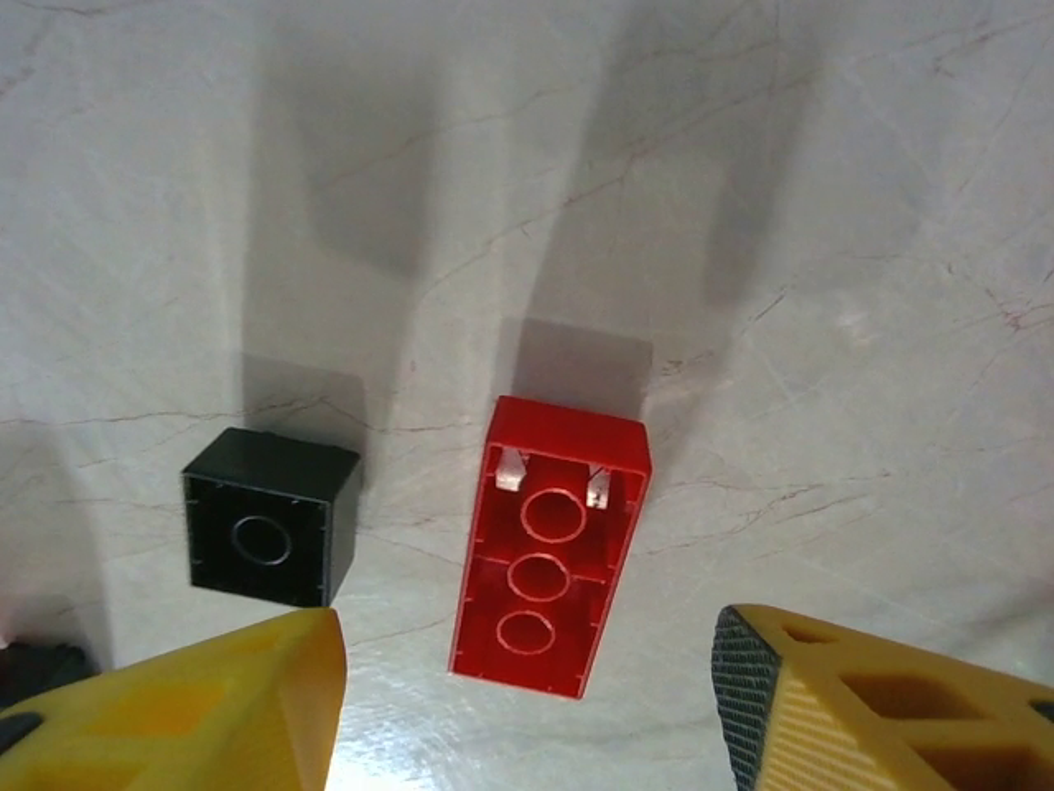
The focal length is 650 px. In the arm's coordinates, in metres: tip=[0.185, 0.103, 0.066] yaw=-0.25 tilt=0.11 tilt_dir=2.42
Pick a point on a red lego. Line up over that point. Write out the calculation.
Red lego: pixel (565, 473)
Going straight down, the gripper lands at: (546, 500)
Offset right in the picture ≈ 0.004 m
Offset up in the picture ≈ 0.005 m
Picture right, in the arm's axes = (cos(yaw), sin(yaw)) = (cos(-0.25), sin(-0.25)) = (0.969, -0.247)
Picture up, in the arm's axes = (-sin(yaw), cos(yaw)) = (0.247, 0.969)
Move = offset right · picture right + offset up · picture up = 0.004 · (0.969, -0.247) + 0.005 · (0.247, 0.969) = (0.005, 0.004) m
New position = tip + move = (0.185, 0.103) + (0.005, 0.004) = (0.190, 0.107) m
Distance to move = √(0.005² + 0.004²) = 0.006 m
Lined up before moving (within 0.02 m)? 0.006 < 0.02, so yes
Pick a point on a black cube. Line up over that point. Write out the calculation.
Black cube: pixel (269, 498)
Going straight down, the gripper lands at: (546, 500)
Offset right in the picture ≈ -0.057 m
Offset up in the picture ≈ -0.001 m
Picture right, in the arm's axes = (cos(yaw), sin(yaw)) = (cos(-0.25), sin(-0.25)) = (0.969, -0.247)
Picture up, in the arm's axes = (-sin(yaw), cos(yaw)) = (0.247, 0.969)
Move = offset right · picture right + offset up · picture up = -0.057 · (0.969, -0.247) + (-0.001) · (0.247, 0.969) = (-0.055, 0.013) m
New position = tip + move = (0.185, 0.103) + (-0.055, 0.013) = (0.130, 0.116) m
Distance to move = √((-0.055)² + 0.013²) = 0.057 m
Lined up before moving (within 0.02 m)? 0.057 ≥ 0.02, so no
